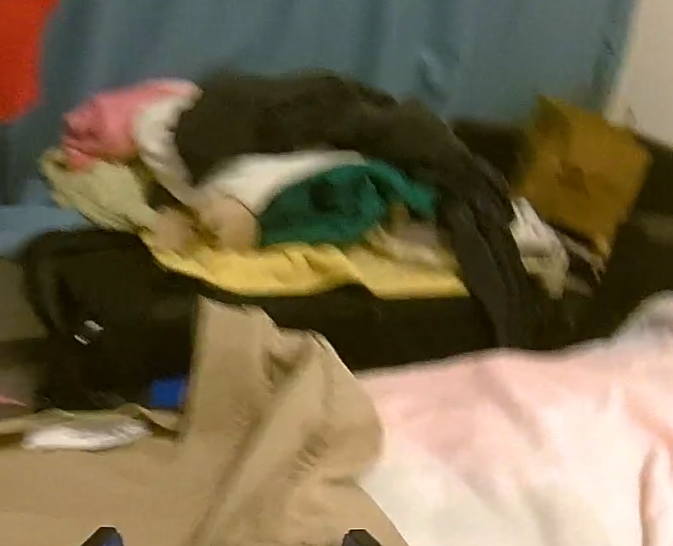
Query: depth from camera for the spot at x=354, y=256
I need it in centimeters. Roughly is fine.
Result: It's 89 cm away.
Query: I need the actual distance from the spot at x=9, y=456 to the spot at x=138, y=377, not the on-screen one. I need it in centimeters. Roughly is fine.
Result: That's roughly 56 cm.
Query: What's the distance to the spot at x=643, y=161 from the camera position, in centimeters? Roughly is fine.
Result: I'd say 129 cm.
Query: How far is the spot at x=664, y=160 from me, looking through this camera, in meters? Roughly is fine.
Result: I'd say 1.34 m.
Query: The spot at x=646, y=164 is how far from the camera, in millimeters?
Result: Depth: 1311 mm.
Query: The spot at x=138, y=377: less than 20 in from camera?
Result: No
